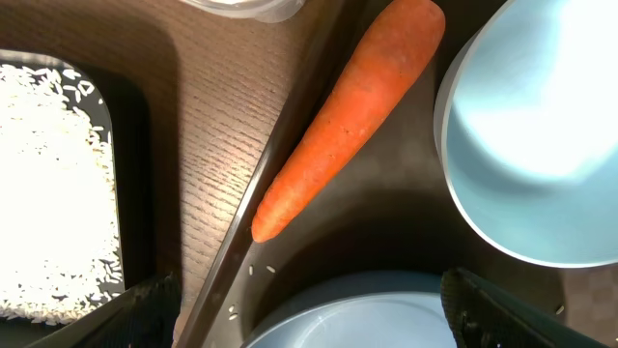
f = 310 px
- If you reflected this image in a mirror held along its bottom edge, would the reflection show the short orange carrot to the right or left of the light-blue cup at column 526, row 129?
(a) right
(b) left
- b
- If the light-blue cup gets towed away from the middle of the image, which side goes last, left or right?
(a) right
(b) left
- b
